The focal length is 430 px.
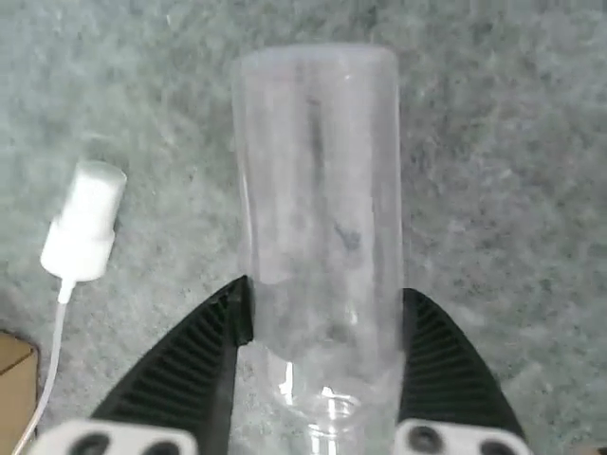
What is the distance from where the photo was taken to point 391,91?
13.0cm

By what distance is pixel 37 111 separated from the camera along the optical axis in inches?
6.72

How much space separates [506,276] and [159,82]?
138mm

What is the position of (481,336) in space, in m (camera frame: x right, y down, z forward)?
(0.058, 0.037, 0.148)

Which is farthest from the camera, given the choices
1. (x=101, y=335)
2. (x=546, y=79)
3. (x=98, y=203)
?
(x=101, y=335)

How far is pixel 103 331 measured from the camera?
0.194 meters

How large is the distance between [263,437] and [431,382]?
0.118 meters

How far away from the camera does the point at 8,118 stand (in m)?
0.175

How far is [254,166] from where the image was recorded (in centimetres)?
13.3

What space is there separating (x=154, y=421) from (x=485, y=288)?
0.359 feet

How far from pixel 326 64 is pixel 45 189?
135 millimetres

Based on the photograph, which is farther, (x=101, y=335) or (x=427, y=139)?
(x=101, y=335)

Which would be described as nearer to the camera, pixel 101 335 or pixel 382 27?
pixel 382 27

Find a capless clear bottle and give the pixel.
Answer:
[321, 171]

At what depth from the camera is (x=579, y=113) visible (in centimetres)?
12.6

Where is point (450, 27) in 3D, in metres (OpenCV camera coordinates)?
(0.041, -0.060, 0.128)

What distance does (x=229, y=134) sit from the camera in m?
0.153

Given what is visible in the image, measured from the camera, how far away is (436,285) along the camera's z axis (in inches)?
5.83
